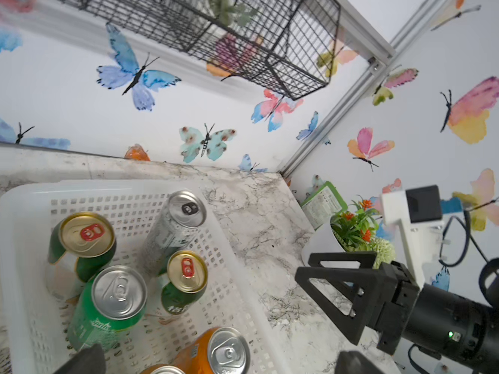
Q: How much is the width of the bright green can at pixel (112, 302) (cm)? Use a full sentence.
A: Measured across, the bright green can at pixel (112, 302) comes to 5.5 centimeters.
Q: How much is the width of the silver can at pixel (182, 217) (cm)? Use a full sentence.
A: Measured across, the silver can at pixel (182, 217) comes to 5.1 centimeters.
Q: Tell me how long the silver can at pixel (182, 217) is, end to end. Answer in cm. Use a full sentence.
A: The estimated length of the silver can at pixel (182, 217) is 13.6 centimeters.
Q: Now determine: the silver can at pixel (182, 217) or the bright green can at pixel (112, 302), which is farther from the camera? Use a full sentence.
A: Depth comparison of the silver can at pixel (182, 217) and the bright green can at pixel (112, 302): the farther is the silver can.
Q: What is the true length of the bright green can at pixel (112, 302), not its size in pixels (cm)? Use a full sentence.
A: In real life, the bright green can at pixel (112, 302) is about 11.3 centimeters long.
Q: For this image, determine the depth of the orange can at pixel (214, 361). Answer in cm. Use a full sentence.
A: Seen from the camera, the orange can at pixel (214, 361) lies at a depth of 26.4 centimeters.
